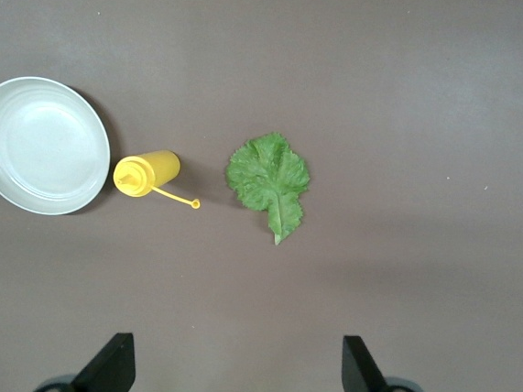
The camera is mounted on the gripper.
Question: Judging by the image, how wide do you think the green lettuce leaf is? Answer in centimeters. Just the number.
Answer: 14.0

